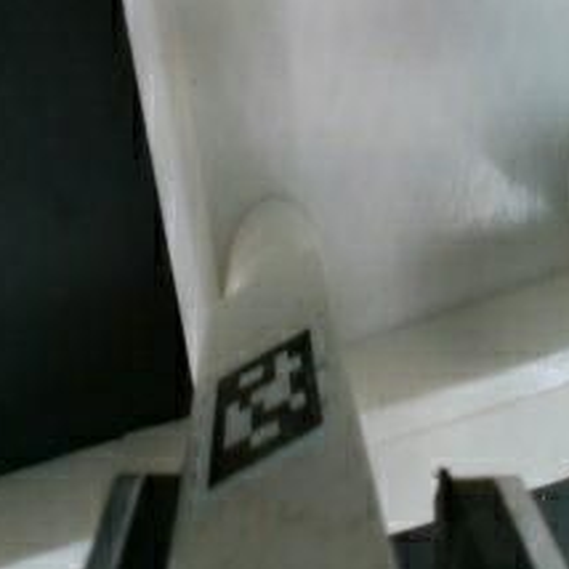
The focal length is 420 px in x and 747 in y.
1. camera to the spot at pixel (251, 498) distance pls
approx. 67 millimeters
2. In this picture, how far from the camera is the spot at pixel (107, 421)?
approx. 155 millimeters
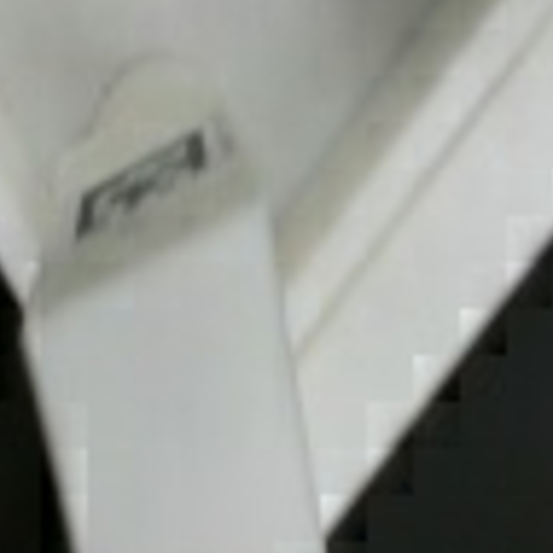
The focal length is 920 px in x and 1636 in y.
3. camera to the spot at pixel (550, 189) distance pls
approx. 179 millimeters
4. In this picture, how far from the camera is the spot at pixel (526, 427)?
approx. 218 millimeters
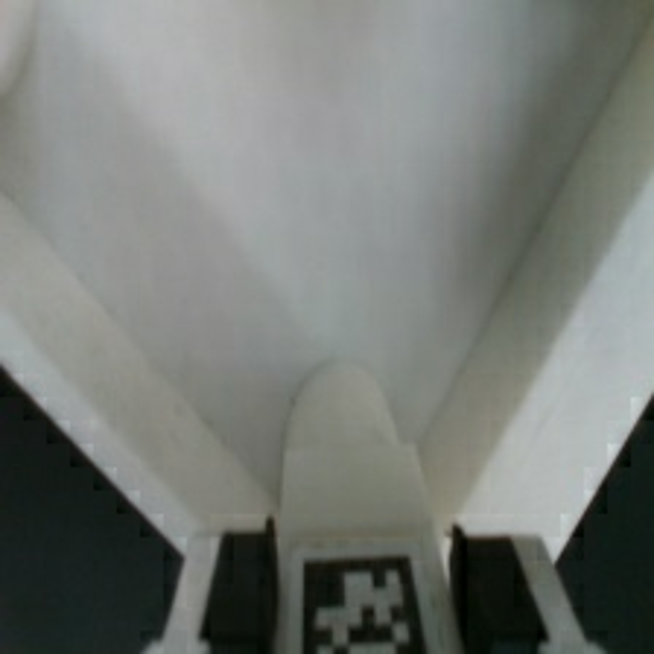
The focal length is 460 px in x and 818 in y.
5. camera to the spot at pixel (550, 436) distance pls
approx. 113 millimeters
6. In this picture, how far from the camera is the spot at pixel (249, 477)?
approx. 137 millimeters
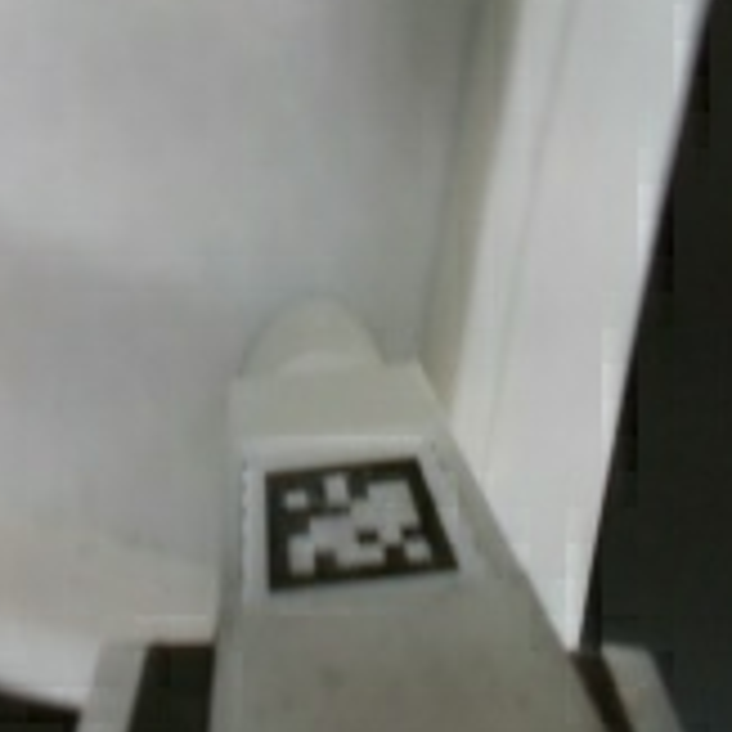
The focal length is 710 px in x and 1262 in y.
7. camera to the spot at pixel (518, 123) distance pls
approx. 114 millimeters
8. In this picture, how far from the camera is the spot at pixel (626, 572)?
approx. 158 millimeters
